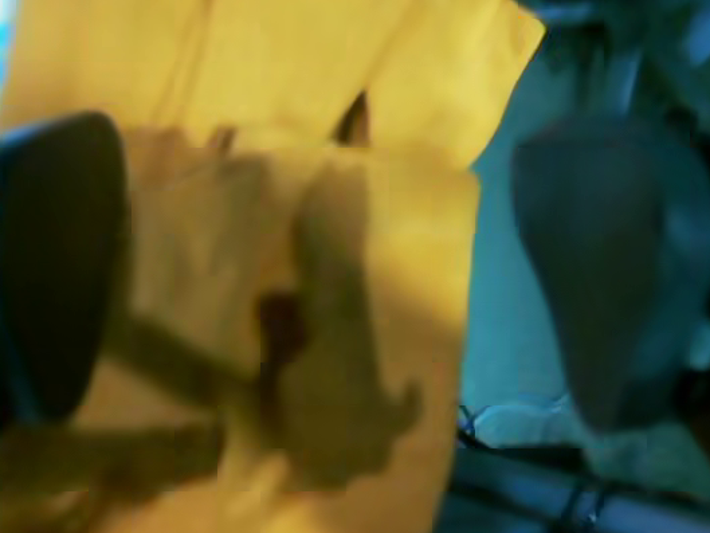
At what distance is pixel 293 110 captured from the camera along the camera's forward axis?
0.23m

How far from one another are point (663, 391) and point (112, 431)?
15.9 centimetres

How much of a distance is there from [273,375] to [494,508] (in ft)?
0.50

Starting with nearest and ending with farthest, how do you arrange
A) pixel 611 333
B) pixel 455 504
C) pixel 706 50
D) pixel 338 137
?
pixel 611 333 → pixel 338 137 → pixel 455 504 → pixel 706 50

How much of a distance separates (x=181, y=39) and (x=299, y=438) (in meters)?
0.13

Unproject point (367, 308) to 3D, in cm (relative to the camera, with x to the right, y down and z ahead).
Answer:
(0.4, 1.3, 23.7)

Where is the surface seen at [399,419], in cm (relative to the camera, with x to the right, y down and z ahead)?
(1.4, 4.9, 23.9)

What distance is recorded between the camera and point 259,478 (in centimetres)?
22.1

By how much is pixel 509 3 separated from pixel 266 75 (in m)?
0.10

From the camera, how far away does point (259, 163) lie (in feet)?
0.74

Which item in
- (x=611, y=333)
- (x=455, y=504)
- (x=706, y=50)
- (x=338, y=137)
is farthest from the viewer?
(x=706, y=50)

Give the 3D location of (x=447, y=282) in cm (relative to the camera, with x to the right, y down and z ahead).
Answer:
(3.2, 0.5, 24.9)

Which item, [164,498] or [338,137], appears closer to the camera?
[164,498]

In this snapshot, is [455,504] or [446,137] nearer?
[446,137]

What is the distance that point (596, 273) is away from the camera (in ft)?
0.26

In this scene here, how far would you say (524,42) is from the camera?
274mm

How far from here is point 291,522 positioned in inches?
8.81

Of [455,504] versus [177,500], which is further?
[455,504]

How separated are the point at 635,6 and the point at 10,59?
4.753 feet

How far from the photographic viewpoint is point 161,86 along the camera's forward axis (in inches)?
8.50

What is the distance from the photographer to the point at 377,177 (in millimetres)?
244

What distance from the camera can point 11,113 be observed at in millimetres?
198

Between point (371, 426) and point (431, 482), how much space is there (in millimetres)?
29
